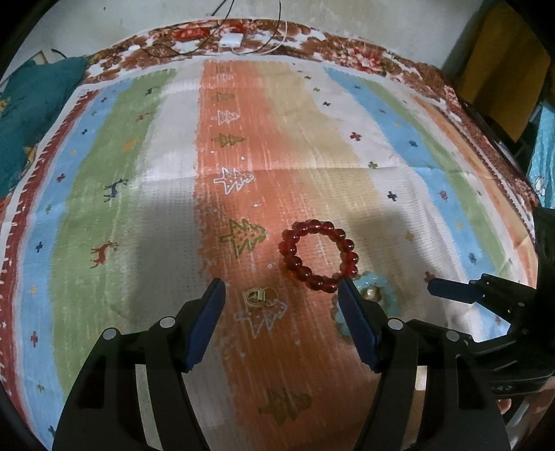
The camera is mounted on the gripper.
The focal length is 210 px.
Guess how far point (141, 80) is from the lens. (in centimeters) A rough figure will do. Looks like 32 centimeters.
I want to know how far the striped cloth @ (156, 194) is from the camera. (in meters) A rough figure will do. 0.19 meters, roughly.
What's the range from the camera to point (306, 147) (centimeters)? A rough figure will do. Point (306, 147) sits about 27 centimeters away.
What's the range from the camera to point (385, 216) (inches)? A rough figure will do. That's 9 inches.
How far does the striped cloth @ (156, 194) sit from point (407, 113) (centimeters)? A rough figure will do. About 58 centimeters apart.
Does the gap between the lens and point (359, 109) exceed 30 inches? nope
